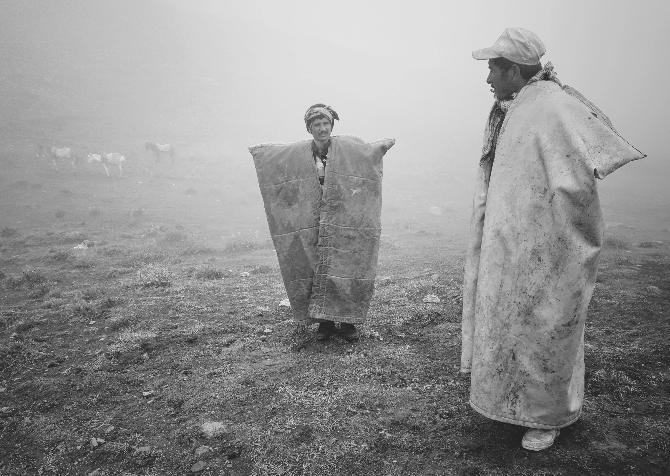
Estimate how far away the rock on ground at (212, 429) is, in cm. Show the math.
Opposite edges: (201, 427), (224, 426)
Actual size ≈ 15.5 cm
Size in the image = √((224 - 201)² + (427 - 426)²) = 23 px
Focal length ≈ 370 px
Distance = focal length · actual size / size in the image = 370 · 15.5 / 23 = 249.3 cm
